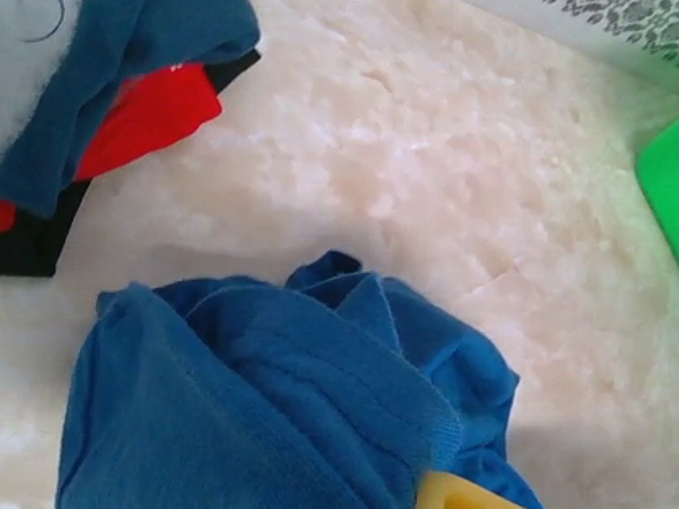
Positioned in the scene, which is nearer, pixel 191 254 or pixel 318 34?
pixel 191 254

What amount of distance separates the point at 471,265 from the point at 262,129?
0.18 m

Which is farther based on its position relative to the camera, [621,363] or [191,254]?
[621,363]

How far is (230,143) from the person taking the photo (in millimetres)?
409

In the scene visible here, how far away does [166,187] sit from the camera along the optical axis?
38.0cm

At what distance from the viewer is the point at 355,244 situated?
0.43m

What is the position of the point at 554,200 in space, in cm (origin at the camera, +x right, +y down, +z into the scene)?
(18.8, -4.7, 54.6)

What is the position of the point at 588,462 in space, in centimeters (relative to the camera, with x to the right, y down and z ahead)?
(19.1, 16.0, 47.0)

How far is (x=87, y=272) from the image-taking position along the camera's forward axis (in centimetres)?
34.5

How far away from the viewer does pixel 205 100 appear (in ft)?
1.24

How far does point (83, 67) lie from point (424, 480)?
0.861ft

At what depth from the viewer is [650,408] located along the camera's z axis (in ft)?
1.72

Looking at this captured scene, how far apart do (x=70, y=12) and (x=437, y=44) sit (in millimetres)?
323

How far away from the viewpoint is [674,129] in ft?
1.90

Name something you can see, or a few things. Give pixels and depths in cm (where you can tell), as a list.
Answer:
- royal-blue t-shirt [248, 431]
- red t-shirt [150, 122]: 35.1 cm

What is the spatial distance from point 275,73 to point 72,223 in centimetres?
17.2

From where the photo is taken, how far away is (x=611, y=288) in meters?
0.55

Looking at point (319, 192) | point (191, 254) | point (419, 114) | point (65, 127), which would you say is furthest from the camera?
point (419, 114)
